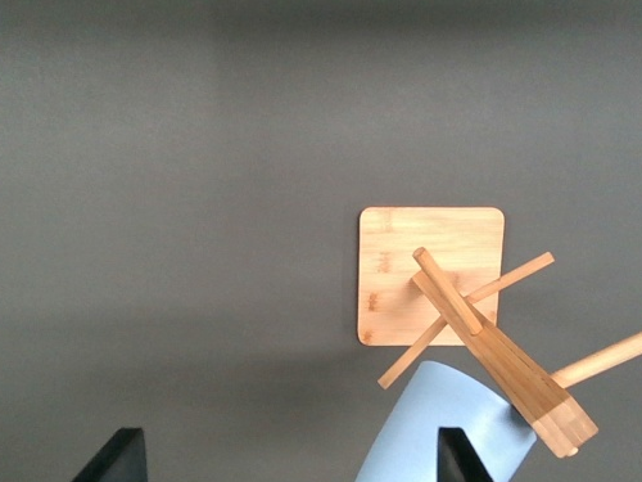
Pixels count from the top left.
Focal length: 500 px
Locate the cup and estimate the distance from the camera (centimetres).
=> (405,468), 26.2 centimeters
